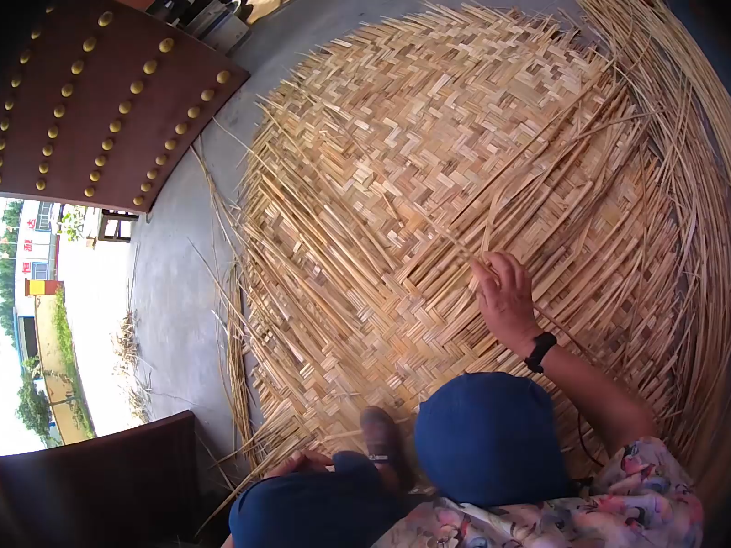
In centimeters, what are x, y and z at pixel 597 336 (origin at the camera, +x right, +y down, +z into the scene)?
(47.6, 12.2, 41.9)

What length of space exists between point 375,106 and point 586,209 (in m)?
0.58

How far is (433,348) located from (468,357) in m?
0.08

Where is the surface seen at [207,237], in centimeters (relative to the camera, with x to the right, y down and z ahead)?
(-60.1, -14.3, 94.2)

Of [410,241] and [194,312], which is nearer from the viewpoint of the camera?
[410,241]

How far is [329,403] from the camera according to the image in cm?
67.1

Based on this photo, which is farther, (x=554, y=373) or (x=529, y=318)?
(x=529, y=318)

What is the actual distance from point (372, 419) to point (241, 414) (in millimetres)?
567

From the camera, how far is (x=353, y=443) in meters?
0.64

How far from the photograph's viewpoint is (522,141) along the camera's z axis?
50.9cm

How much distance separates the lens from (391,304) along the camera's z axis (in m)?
0.62

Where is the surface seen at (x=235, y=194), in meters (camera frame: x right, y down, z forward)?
(-0.452, -0.280, 0.875)

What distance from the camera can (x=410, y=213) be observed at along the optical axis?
24.31 inches

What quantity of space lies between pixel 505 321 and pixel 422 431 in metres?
0.25

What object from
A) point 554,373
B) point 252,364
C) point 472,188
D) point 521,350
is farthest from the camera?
point 252,364

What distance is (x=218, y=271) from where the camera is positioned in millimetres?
884

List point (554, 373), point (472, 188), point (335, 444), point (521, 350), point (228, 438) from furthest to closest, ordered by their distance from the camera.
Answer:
point (228, 438), point (335, 444), point (472, 188), point (521, 350), point (554, 373)

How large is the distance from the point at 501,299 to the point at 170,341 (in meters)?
1.38

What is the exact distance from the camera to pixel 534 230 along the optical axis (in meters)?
0.50

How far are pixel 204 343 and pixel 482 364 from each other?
38.37 inches

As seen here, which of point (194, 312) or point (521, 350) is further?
point (194, 312)

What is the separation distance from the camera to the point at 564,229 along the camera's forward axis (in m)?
0.46

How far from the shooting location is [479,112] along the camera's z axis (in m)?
0.55
